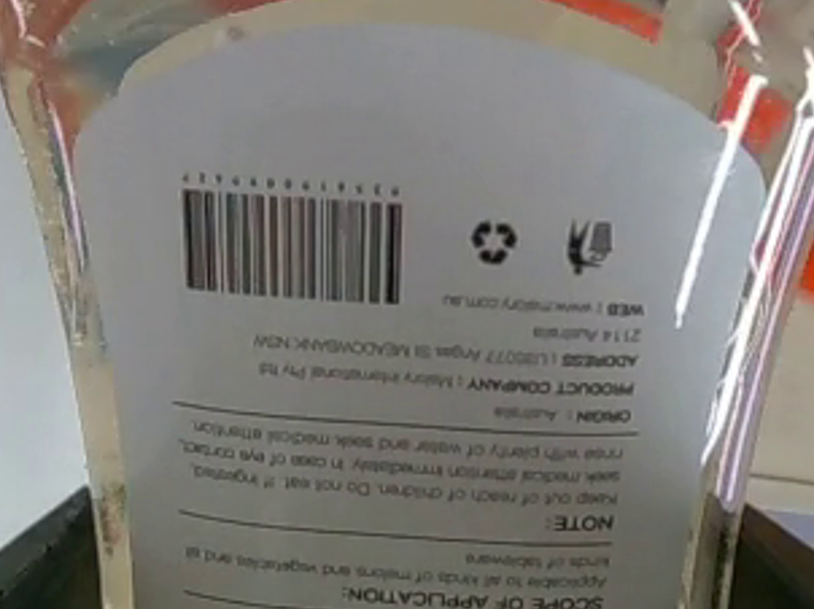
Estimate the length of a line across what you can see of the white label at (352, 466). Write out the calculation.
Physical span ~ 5.6 cm
Edge pixels: (123, 425), (691, 527)
Span in the image = sqrt((691 - 123)**2 + (527 - 425)**2) = 577 px
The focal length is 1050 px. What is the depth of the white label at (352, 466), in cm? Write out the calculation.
Distance from the camera = focal length * physical span / span in the image = 1050 * 5.6 / 577 = 10.2 cm
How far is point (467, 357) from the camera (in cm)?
9.6
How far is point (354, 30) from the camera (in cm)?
8.8
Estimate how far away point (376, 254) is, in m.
0.093
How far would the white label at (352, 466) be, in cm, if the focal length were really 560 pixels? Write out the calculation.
Distance from the camera = focal length * physical span / span in the image = 560 * 5.6 / 577 = 5.4 cm
